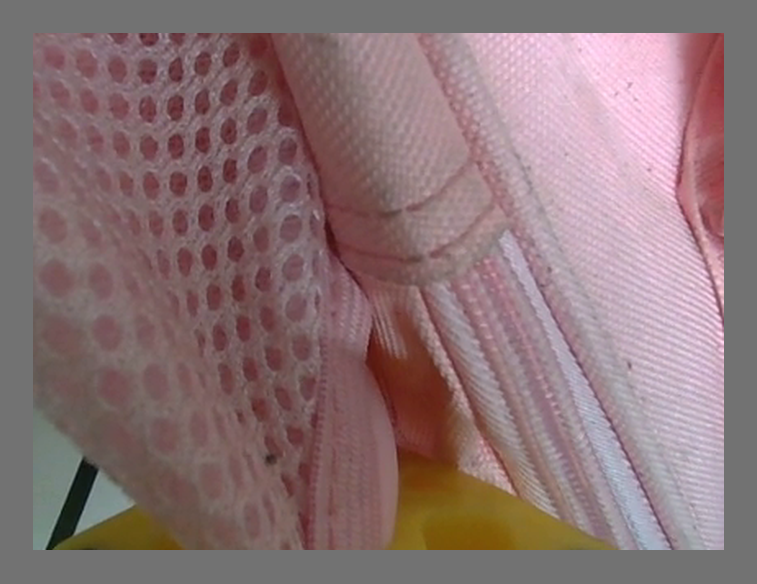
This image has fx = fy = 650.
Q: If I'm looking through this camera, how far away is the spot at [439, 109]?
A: I'd estimate 0.077m.
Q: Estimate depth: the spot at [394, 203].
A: Close to 0.075m.
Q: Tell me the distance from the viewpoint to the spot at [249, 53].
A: It's about 0.077m away.
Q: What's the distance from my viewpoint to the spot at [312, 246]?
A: 0.078m from the camera.
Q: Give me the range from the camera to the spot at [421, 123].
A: It's roughly 0.075m from the lens.
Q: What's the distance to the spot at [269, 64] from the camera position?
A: Its depth is about 0.077m.
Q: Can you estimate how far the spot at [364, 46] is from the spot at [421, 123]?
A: Estimated: 0.011m.
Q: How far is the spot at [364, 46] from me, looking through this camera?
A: That's 0.070m.
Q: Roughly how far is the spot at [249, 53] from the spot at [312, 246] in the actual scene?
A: It's about 0.025m.
